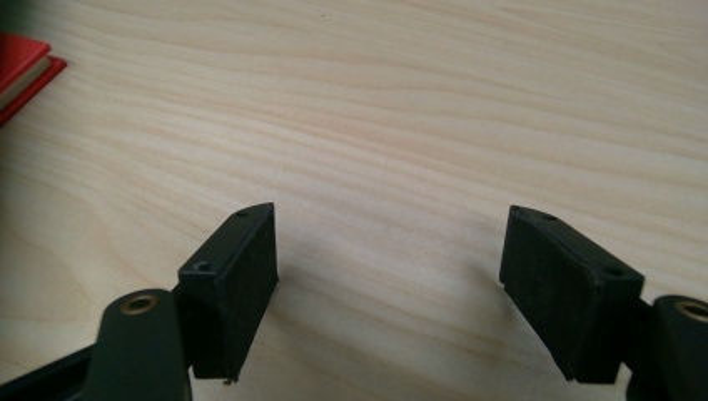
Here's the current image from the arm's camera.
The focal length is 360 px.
| depth gap the surface at (49, 81) vs the surface at (157, 249) | 3 cm |
| depth gap the surface at (653, 72) vs the surface at (389, 134) | 2 cm |
| depth gap the surface at (575, 119) vs the surface at (418, 243) | 3 cm |
